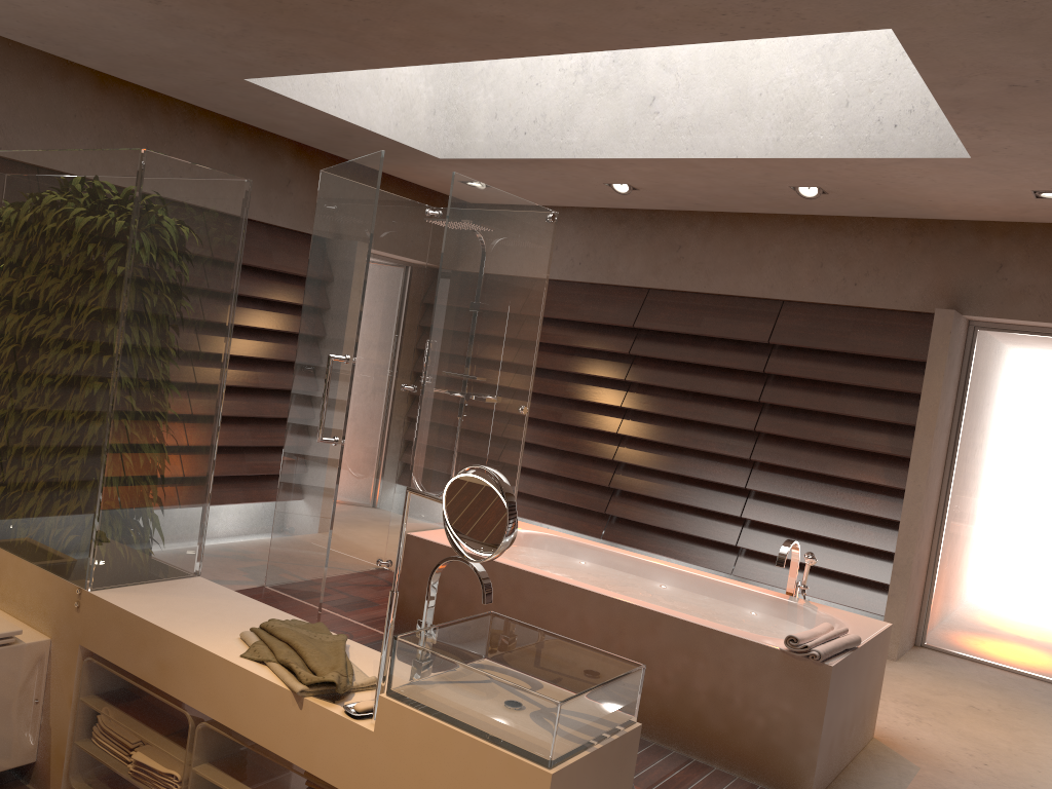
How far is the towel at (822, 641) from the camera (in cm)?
335.0
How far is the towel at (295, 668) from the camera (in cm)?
218.9
